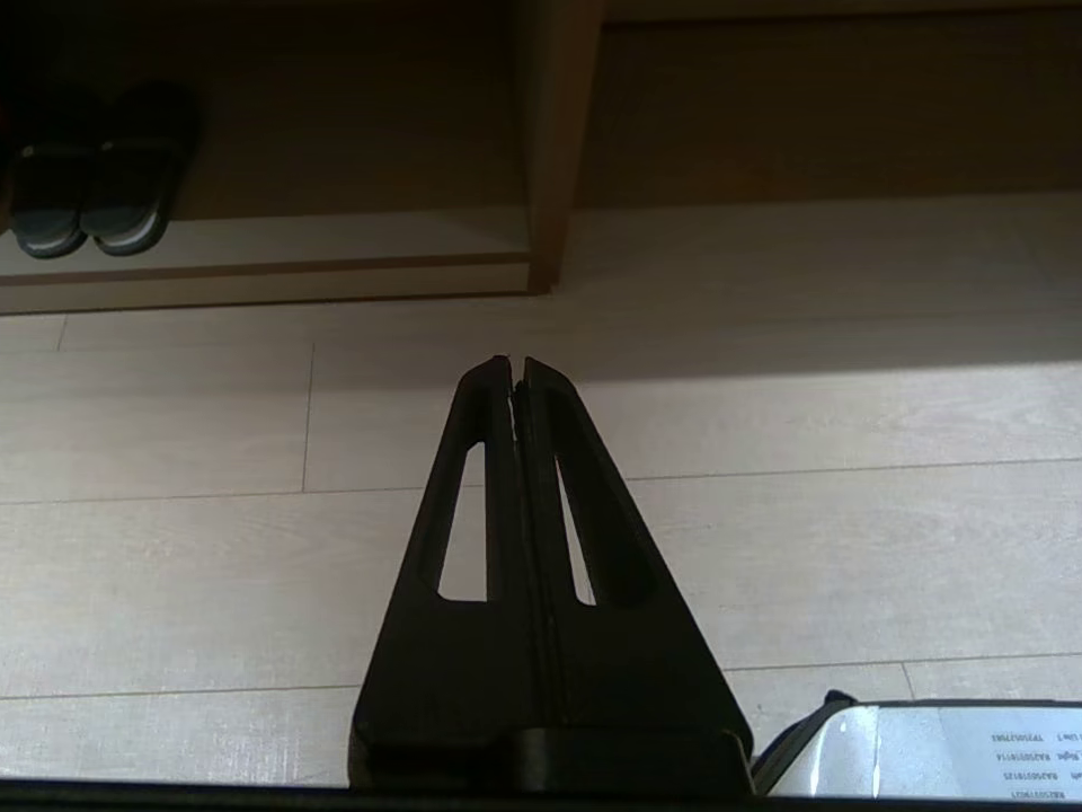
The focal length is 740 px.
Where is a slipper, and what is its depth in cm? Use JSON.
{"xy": [154, 122], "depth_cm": 90.8}
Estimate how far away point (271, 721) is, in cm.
66.2
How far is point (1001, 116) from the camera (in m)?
1.020
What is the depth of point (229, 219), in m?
0.870
